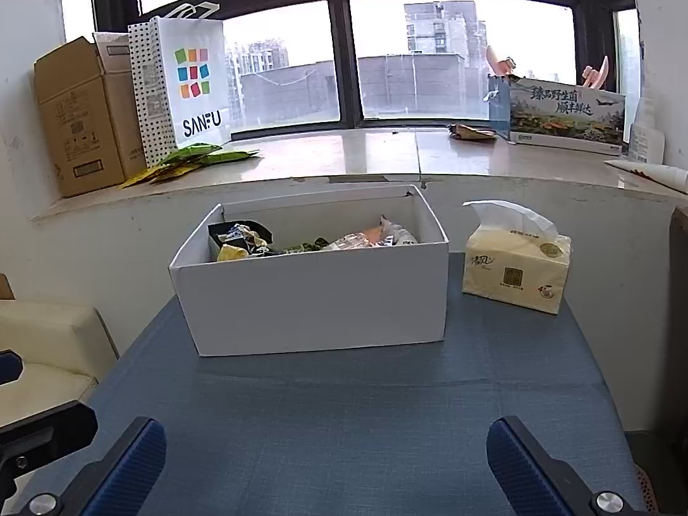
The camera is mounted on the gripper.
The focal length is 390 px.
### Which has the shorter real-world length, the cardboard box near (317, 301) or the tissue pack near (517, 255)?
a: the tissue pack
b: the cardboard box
a

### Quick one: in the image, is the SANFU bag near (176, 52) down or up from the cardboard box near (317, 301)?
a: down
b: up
b

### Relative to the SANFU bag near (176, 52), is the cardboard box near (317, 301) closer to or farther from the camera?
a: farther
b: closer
b

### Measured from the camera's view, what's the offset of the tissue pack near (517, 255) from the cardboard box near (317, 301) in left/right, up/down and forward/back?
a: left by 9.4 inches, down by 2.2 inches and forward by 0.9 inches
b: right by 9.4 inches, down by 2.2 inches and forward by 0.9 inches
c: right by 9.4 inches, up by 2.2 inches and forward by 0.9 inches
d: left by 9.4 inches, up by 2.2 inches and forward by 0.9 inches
c

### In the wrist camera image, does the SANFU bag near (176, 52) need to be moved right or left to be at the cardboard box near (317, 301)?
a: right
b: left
a

